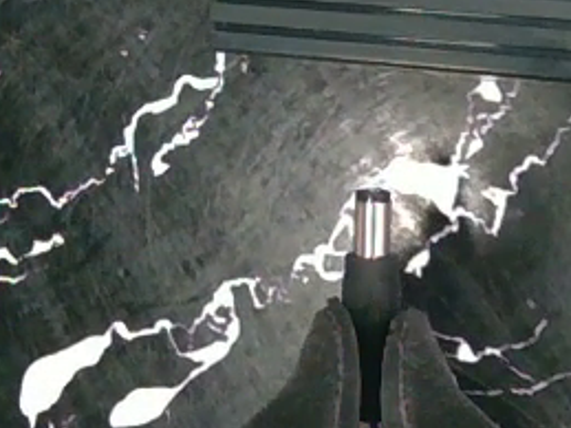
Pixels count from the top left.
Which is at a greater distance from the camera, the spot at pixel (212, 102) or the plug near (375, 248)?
Looks like the spot at pixel (212, 102).

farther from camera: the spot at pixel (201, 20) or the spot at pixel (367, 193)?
The spot at pixel (201, 20) is the more distant one.

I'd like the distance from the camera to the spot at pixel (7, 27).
The spot at pixel (7, 27) sits about 19.1 centimeters away.

